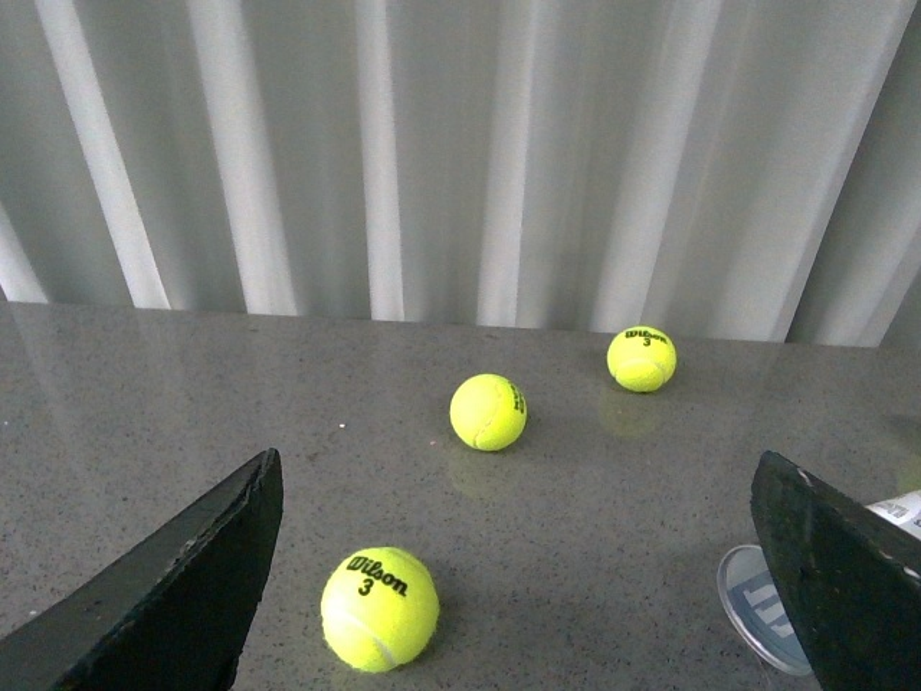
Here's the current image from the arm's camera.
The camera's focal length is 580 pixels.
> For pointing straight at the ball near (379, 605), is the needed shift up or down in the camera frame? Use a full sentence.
Judging by the wrist camera, the tool tip reaches alignment with the ball near (379, 605) by moving down.
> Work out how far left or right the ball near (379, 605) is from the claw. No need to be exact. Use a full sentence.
Centering the tool tip on the ball near (379, 605) calls for a sideways translation of 5 centimetres left.
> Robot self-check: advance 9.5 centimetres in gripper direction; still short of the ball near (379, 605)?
yes
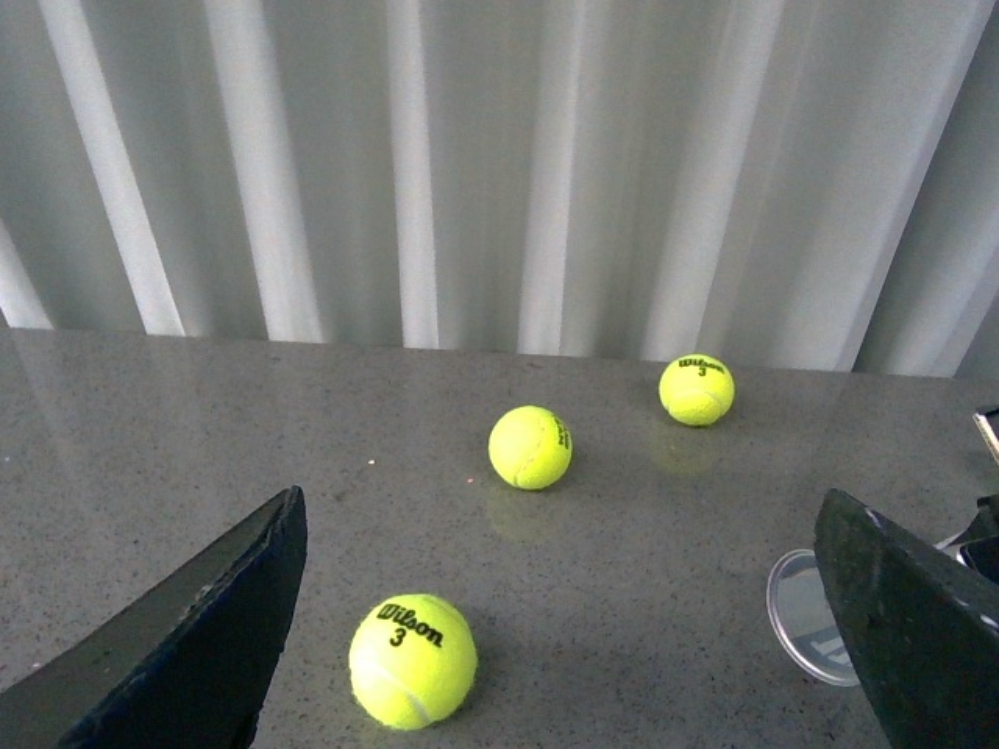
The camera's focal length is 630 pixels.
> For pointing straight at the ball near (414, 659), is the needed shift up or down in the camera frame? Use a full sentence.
Judging by the wrist camera, the tool tip reaches alignment with the ball near (414, 659) by moving down.
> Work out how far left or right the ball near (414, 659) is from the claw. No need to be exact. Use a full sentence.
Centering the tool tip on the ball near (414, 659) calls for a sideways translation of 5 centimetres left.
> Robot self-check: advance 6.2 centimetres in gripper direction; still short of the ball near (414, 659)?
yes
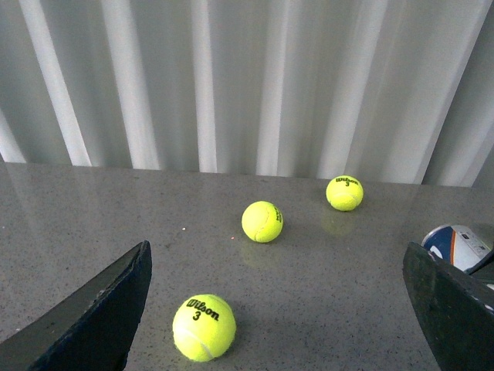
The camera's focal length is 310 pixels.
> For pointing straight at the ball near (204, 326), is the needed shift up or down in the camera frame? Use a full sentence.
Judging by the wrist camera, the tool tip reaches alignment with the ball near (204, 326) by moving down.
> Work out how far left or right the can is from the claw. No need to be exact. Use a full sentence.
Centering the tool tip on the can calls for a sideways translation of 21 centimetres right.
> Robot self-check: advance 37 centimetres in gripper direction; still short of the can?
no
